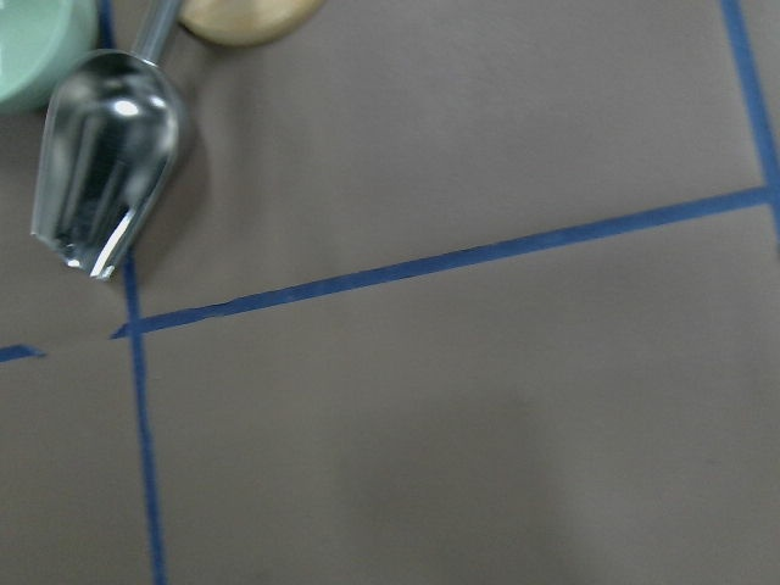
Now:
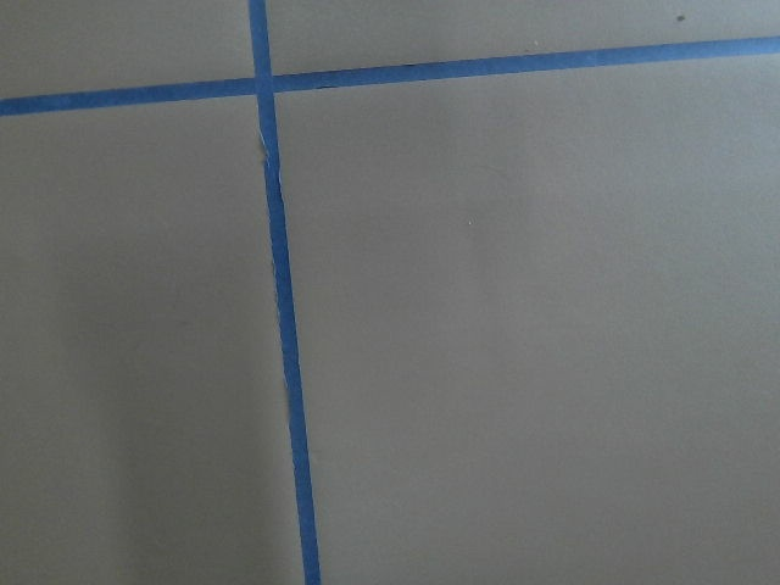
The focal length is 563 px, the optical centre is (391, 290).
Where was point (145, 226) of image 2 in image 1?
[650, 356]
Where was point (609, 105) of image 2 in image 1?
out of view
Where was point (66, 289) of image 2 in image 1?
[569, 428]
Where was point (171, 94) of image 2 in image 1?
[665, 217]
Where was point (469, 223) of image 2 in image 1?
out of view
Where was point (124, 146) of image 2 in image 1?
[620, 275]
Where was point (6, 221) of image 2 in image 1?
[502, 360]
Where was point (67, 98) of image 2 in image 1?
[556, 233]
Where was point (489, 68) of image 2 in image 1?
out of view
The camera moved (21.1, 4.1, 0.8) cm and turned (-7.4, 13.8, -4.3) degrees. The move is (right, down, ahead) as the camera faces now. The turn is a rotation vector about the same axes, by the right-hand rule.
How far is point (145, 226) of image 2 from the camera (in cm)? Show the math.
Same point in image 1: (650, 356)
Lens distortion: small
Corrected for the turn = (650, 356) rotated by (7.4, -13.8, 4.3) degrees = (496, 293)
Parallax in x = 496 - 145 = 351 px
Pixels from centre = 496 - 391 = 105 px
Depth = (focal length · move right - pixels from centre · move ahead) / parallax = (563 · 21.1 - 105 · 0.8) / 351 = (11879.3 - 84) / 351 = 11795.3 / 351 = 33.6 cm
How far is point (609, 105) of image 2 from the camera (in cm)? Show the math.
Same point in image 1: out of view, so can't triangulate
Estimated depth ≈ 34.8 cm
